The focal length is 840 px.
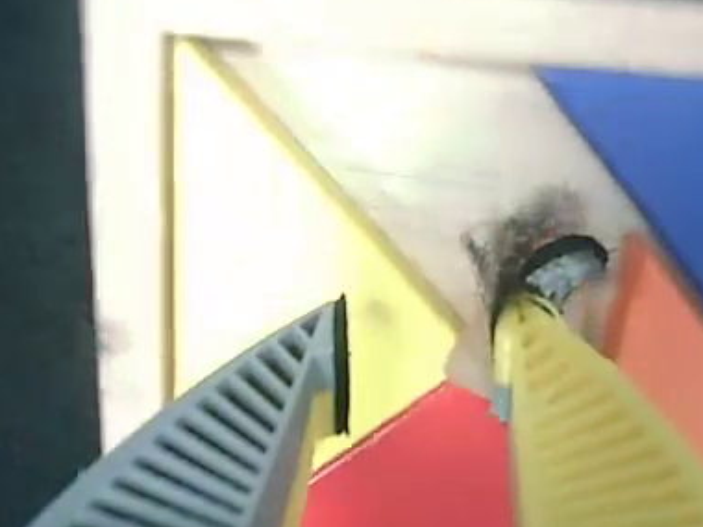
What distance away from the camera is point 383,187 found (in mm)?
128

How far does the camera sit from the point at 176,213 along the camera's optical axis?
130mm

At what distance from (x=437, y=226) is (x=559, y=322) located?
0.025 metres

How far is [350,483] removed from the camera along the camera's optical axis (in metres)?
0.152

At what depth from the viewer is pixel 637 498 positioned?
8.7 cm

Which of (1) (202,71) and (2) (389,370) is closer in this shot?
(1) (202,71)

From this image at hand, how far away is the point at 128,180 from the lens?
0.126 metres

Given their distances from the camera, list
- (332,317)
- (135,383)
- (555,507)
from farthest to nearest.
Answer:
(135,383), (332,317), (555,507)

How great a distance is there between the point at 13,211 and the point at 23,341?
0.023 metres

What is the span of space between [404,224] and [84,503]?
0.205 ft

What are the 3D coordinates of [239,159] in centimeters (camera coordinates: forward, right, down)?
(12.6, -1.7, -1.6)

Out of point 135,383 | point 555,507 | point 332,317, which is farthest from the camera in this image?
point 135,383

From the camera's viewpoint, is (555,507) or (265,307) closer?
(555,507)

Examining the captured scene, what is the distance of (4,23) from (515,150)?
0.249 feet

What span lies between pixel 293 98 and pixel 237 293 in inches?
1.29

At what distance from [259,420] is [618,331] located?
2.58 inches

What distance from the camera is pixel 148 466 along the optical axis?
94mm

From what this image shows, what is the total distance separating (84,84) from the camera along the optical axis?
12.3 cm

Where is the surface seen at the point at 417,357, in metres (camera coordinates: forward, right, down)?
(0.140, 0.011, 0.016)

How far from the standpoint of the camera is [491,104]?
0.122 metres

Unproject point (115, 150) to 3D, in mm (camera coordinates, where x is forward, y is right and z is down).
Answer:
(124, -34, -17)

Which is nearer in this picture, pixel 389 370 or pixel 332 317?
pixel 332 317

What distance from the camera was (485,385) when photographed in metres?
0.142
